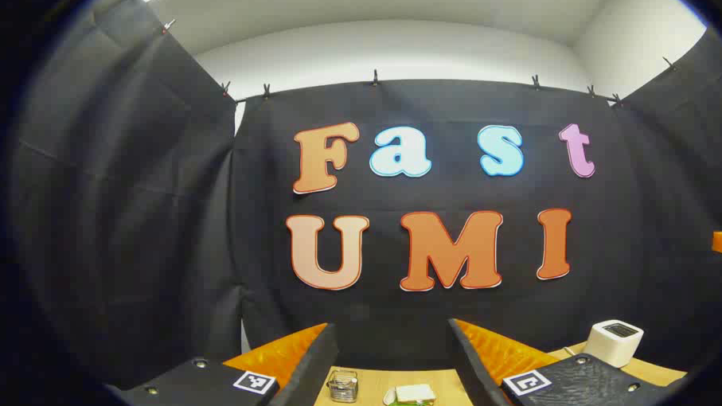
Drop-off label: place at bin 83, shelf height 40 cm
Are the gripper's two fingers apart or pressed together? The two fingers are apart, with a gap between them.
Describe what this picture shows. A gripper with two orange-tipped fingers reaches toward a table with a few small objects, in front of a black cloth backdrop decorated with large colourful letters.
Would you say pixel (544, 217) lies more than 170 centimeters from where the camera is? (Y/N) N
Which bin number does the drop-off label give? Bin 83
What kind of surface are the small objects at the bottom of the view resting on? A light wooden-looking tabletop
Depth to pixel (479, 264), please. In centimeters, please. 74
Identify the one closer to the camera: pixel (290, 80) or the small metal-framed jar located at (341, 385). small metal-framed jar located at (341, 385)
